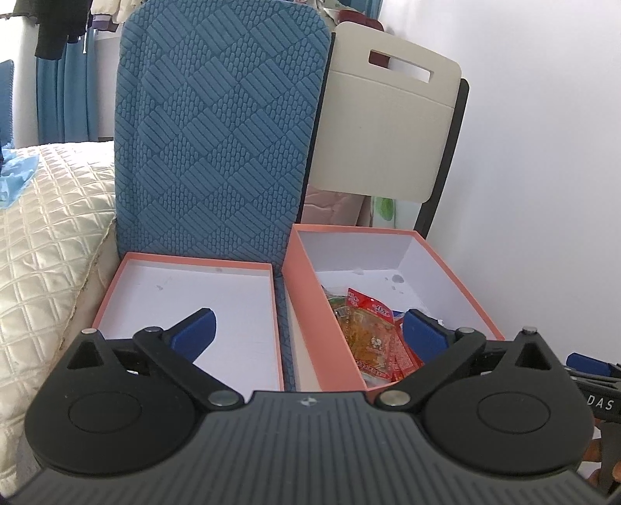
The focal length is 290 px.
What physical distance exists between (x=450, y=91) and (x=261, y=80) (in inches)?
15.08

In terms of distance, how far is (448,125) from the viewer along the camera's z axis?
528 mm

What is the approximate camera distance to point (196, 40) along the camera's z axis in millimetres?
333

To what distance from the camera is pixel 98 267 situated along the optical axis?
380 mm

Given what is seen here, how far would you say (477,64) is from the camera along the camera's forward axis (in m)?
0.62

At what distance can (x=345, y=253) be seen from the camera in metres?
0.58

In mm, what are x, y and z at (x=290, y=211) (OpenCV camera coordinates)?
(-41, -60, 509)

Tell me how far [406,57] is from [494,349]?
1.795 feet

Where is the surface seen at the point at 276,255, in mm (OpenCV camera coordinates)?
(-71, 18, 553)

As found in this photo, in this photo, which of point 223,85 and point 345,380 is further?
point 223,85

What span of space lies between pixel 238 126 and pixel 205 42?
15.3cm

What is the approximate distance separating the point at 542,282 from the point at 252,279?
2.045 ft

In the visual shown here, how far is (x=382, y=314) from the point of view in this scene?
0.49m

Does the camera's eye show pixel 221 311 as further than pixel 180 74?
Yes

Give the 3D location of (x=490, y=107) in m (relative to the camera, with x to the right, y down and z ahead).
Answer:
(0.467, -0.366, 0.603)

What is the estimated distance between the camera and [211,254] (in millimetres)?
534

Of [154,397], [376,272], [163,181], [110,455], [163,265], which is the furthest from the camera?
[376,272]

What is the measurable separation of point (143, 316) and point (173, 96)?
361 millimetres

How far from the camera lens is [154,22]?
0.972 feet

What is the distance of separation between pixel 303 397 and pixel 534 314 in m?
0.68

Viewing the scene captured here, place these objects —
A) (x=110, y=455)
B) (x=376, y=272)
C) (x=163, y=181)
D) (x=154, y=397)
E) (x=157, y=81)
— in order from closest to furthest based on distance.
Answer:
(x=110, y=455)
(x=154, y=397)
(x=157, y=81)
(x=163, y=181)
(x=376, y=272)

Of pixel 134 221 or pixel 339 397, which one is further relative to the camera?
pixel 134 221

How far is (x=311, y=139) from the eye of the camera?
1.582ft
